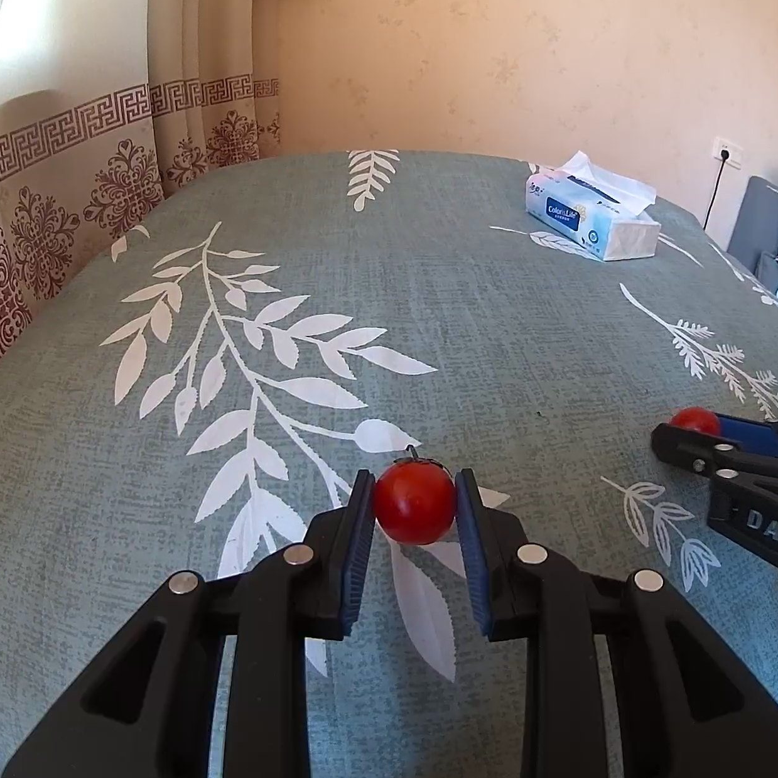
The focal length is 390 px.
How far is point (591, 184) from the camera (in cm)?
33.3
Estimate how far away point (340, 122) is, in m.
0.868
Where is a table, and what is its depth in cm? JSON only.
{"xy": [419, 320], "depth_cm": 23.2}
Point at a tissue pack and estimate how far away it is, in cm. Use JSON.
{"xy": [592, 216], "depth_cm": 30.2}
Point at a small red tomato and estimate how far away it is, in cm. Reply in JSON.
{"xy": [414, 503], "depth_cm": 10.8}
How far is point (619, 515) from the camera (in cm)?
14.6
